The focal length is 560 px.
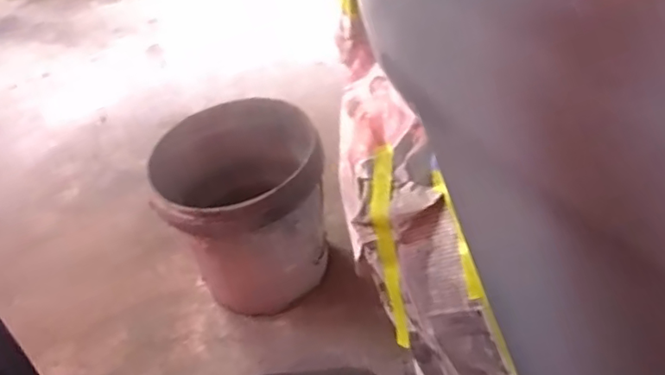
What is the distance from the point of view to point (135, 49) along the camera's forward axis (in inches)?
79.47

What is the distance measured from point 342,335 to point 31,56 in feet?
5.326

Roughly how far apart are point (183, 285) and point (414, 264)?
72.4 cm

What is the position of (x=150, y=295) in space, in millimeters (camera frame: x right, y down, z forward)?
(-366, 218, 1133)

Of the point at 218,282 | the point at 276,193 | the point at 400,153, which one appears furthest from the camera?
the point at 218,282

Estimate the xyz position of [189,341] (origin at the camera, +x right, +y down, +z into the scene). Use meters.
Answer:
(-0.269, 0.290, 1.058)

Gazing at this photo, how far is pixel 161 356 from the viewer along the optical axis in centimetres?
104.6

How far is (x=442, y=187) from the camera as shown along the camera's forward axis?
0.507m

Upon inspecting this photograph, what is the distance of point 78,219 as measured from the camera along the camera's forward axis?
135.4cm

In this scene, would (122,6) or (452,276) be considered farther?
(122,6)

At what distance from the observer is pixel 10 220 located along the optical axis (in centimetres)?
136.5

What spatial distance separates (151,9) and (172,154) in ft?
4.415

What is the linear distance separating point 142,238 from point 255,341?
0.402 metres

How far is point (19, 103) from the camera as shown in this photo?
1.746m

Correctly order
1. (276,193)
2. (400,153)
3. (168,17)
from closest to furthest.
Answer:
(400,153)
(276,193)
(168,17)

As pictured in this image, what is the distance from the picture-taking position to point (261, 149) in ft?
3.445

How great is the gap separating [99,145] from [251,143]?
67.5 cm

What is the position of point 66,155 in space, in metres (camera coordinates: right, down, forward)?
(-0.714, -0.085, 1.514)

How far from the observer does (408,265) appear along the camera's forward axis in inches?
21.06

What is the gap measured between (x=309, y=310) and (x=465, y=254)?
0.628 meters

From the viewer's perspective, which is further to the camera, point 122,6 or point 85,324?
point 122,6

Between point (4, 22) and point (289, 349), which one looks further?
point (4, 22)

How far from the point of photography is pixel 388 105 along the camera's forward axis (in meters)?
0.583
